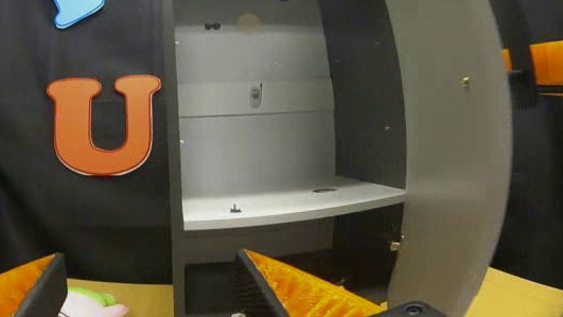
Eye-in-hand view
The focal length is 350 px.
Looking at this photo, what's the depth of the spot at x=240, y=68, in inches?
I'd say 27.4 inches.

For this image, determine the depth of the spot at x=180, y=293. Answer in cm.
The depth is 42.6 centimetres.

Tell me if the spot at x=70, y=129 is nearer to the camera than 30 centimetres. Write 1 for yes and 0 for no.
0

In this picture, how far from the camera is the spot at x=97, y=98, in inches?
About 30.9 inches.

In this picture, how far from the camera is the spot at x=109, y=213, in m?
Around 0.818 metres.

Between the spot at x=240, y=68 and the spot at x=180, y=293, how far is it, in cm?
The distance is about 51.1 centimetres.

